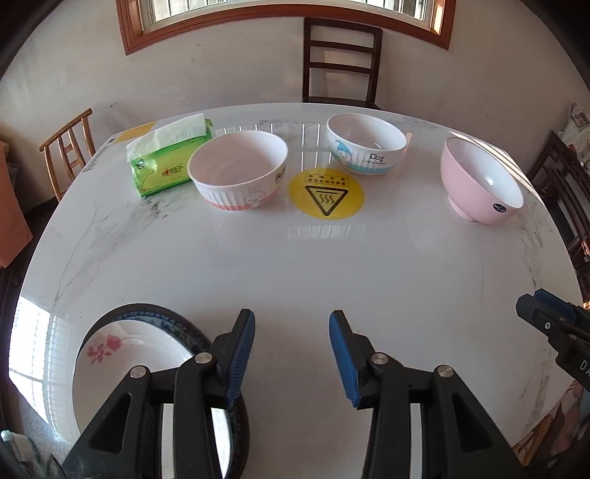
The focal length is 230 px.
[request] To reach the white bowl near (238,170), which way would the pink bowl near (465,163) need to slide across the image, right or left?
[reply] Left.
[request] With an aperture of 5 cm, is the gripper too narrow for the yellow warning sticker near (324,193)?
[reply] Yes.
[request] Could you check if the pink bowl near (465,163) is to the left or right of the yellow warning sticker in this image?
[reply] Right.
